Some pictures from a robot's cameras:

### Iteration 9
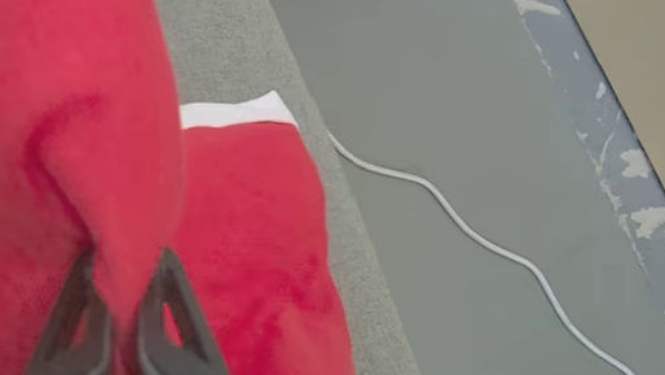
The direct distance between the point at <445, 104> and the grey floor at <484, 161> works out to 85 mm.

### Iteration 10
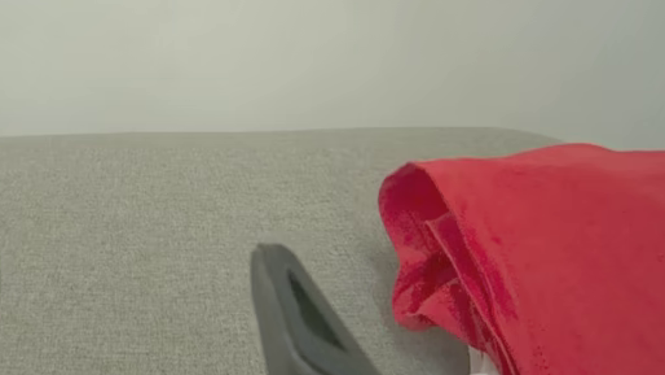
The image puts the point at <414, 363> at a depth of 268 mm.
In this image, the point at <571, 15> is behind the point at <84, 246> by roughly 392 mm.
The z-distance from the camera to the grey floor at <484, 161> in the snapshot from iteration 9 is 847 mm.
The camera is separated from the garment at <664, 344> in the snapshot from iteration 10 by 238 mm.
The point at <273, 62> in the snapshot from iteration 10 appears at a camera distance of 629 mm.
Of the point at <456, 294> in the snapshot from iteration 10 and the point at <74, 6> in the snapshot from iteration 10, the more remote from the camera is the point at <74, 6> in the snapshot from iteration 10.
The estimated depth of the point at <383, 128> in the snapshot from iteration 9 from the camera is 799 mm.
